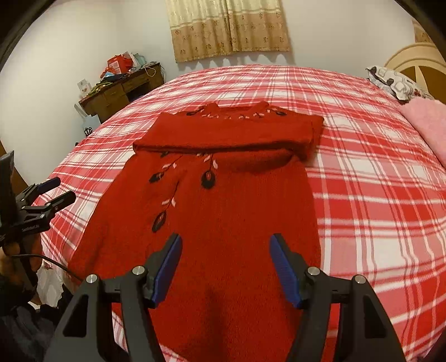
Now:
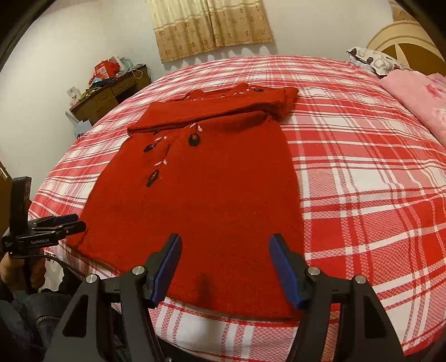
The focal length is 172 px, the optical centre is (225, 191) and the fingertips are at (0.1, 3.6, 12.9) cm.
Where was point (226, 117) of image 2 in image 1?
[246, 152]
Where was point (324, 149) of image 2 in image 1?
[350, 208]
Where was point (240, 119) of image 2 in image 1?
[262, 156]
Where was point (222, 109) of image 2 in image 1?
[240, 139]
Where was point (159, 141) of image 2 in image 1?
[167, 169]
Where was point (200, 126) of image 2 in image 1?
[215, 160]
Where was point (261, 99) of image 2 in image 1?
[285, 134]
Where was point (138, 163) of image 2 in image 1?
[143, 193]
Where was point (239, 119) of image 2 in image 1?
[260, 157]
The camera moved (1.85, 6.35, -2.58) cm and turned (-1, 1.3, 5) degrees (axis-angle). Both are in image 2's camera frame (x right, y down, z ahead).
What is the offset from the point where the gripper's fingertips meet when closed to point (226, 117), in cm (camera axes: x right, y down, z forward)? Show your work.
In image 1: (246, 152)
Lens distortion: too large to triangulate
Estimated depth: about 27.0 cm
Right of the camera: about 0.2 cm
Down from the camera: about -12.6 cm
From the fingertips = (right, down, depth) - fingertips = (0.2, -12.6, 27.0) - (0.1, 3.6, 12.9) = (0.1, -16.2, 14.1) cm
Between the fingers? no
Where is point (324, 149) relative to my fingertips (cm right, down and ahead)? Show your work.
In image 1: (350, 208)
Lens distortion: too large to triangulate
Estimated depth: about 20.3 cm
Right of the camera: about 13.6 cm
Down from the camera: about -5.9 cm
From the fingertips = (right, down, depth) - fingertips = (13.6, -5.9, 20.3) - (0.1, 3.6, 12.9) = (13.5, -9.5, 7.4) cm
Between the fingers? no
